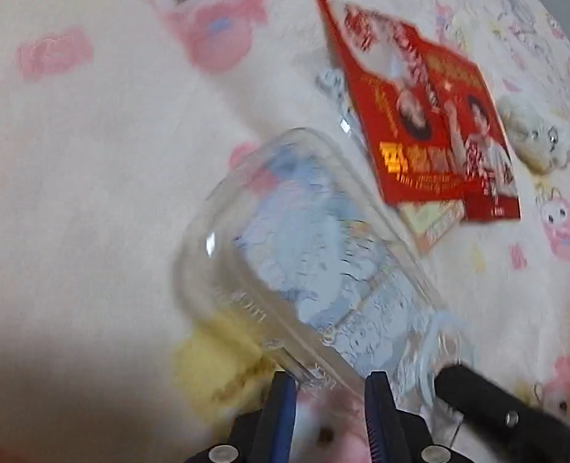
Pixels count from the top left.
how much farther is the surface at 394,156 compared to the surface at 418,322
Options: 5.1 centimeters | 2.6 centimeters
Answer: 2.6 centimeters
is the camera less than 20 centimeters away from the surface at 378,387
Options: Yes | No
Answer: Yes
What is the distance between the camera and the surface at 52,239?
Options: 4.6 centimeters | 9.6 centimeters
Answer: 9.6 centimeters
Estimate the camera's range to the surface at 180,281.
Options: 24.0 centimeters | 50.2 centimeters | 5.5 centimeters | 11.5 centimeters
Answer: 11.5 centimeters
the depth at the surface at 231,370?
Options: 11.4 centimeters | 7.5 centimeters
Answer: 11.4 centimeters
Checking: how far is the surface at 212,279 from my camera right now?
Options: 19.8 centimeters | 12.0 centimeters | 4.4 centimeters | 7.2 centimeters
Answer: 12.0 centimeters
